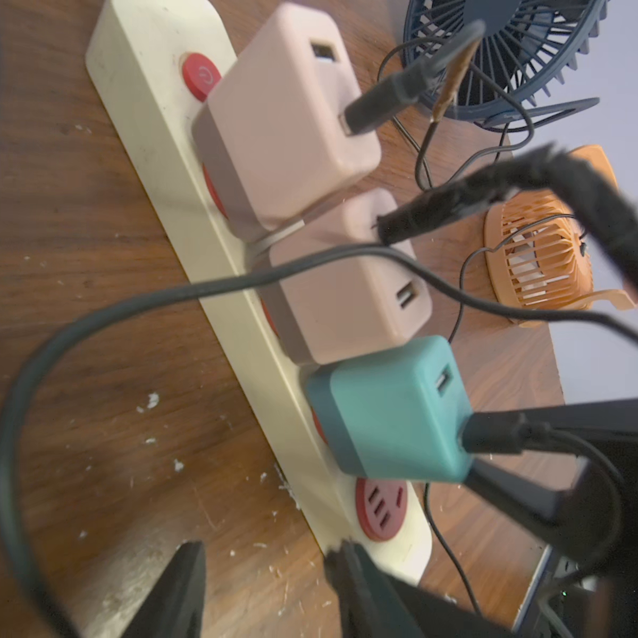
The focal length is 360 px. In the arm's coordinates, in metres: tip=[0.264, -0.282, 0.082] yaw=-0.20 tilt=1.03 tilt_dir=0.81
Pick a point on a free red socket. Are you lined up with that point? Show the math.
Free red socket: pixel (382, 508)
Spot straight below the gripper: (168, 528)
Gap right in the image ≈ 0.080 m
Gap up in the image ≈ 0.005 m
Image right, in the arm's axes = (cos(yaw), sin(yaw)) = (cos(-0.20), sin(-0.20)) = (0.980, -0.199)
Image up, in the arm's axes = (-sin(yaw), cos(yaw)) = (0.199, 0.980)
Move = gap right × image right + gap up × image up = 0.080 × (0.980, -0.199) + 0.005 × (0.199, 0.980) = (0.079, -0.011) m
New position = tip + move = (0.264, -0.282) + (0.079, -0.011) = (0.343, -0.293) m
Distance to move = √(0.079² + (-0.011)²) = 0.080 m
Lined up (within 0.02 m)? 0.080 ≥ 0.02, so no
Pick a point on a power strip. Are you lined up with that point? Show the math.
Power strip: pixel (144, 111)
Spot straight below the gripper: (168, 528)
Gap right in the image ≈ -0.041 m
Gap up in the image ≈ 0.137 m
Image right, in the arm's axes = (cos(yaw), sin(yaw)) = (cos(-0.20), sin(-0.20)) = (0.980, -0.199)
Image up, in the arm's axes = (-sin(yaw), cos(yaw)) = (0.199, 0.980)
Move = gap right × image right + gap up × image up = -0.041 × (0.980, -0.199) + 0.137 × (0.199, 0.980) = (-0.013, 0.142) m
New position = tip + move = (0.264, -0.282) + (-0.013, 0.142) = (0.251, -0.140) m
Distance to move = √((-0.013)² + 0.142²) = 0.143 m
Lined up (within 0.02 m)? 0.143 ≥ 0.02, so no
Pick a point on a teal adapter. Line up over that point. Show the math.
Teal adapter: pixel (387, 409)
Spot straight below the gripper: (168, 528)
Gap right in the image ≈ 0.042 m
Gap up in the image ≈ 0.038 m
Image right, in the arm's axes = (cos(yaw), sin(yaw)) = (cos(-0.20), sin(-0.20)) = (0.980, -0.199)
Image up, in the arm's axes = (-sin(yaw), cos(yaw)) = (0.199, 0.980)
Move = gap right × image right + gap up × image up = 0.042 × (0.980, -0.199) + 0.038 × (0.199, 0.980) = (0.049, 0.029) m
New position = tip + move = (0.264, -0.282) + (0.049, 0.029) = (0.313, -0.253) m
Distance to move = √(0.049² + 0.029²) = 0.057 m
Lined up before moving (within 0.02 m)? 0.057 ≥ 0.02, so no
